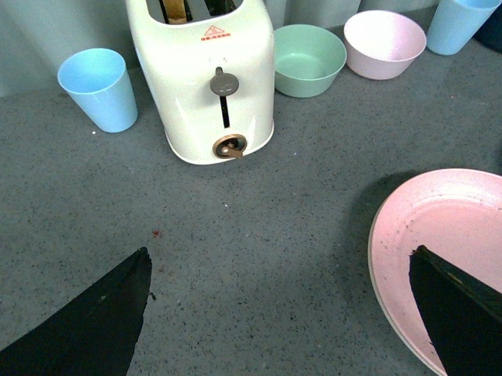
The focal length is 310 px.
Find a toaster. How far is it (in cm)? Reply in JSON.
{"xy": [206, 56], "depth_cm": 26.3}
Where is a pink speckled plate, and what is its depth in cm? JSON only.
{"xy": [447, 211], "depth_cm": 35.4}
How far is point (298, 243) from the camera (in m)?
0.346
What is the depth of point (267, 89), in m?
0.317
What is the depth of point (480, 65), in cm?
49.5
